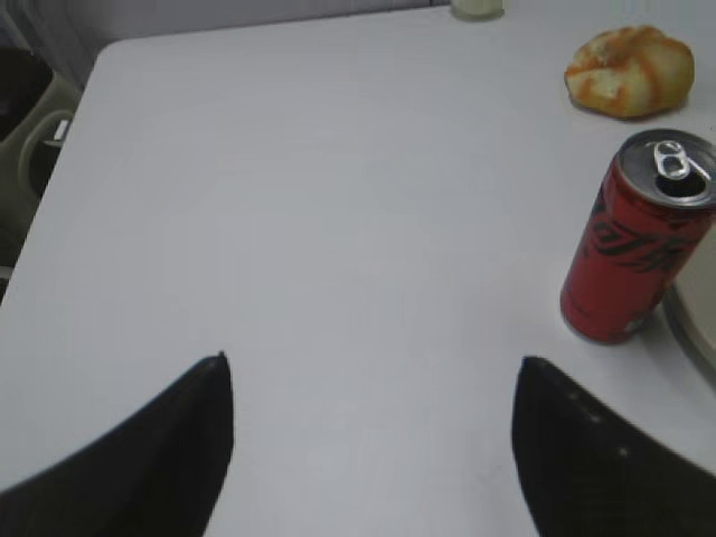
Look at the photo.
**Question:** Let me know whether the spot at x=619, y=412 is farther from the camera than 60 centimeters. Return a boolean.
**Answer:** False

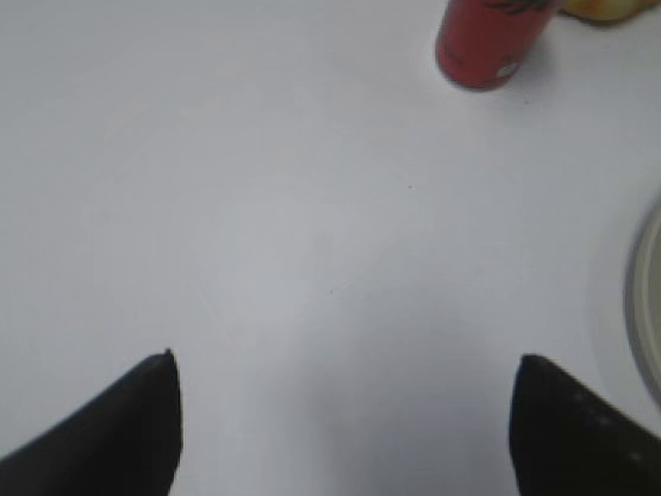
**Question:** Let me know whether the spot at x=110, y=327 is farther from the camera than 19 centimeters. Return a boolean.
**Answer:** True

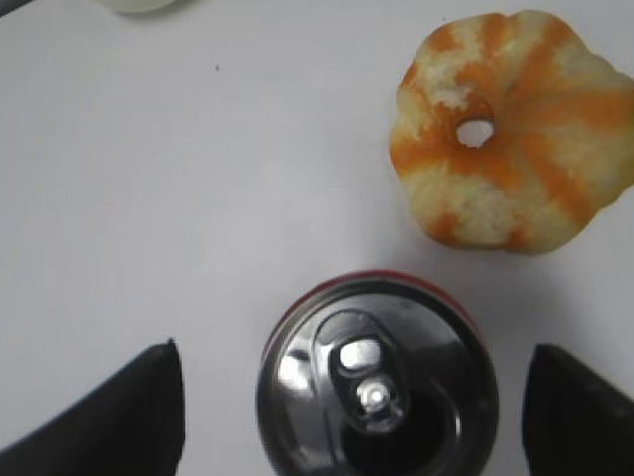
**Question:** Let me know whether the spot at x=332, y=276 is farther from the camera than 50 centimeters. Return a boolean.
**Answer:** False

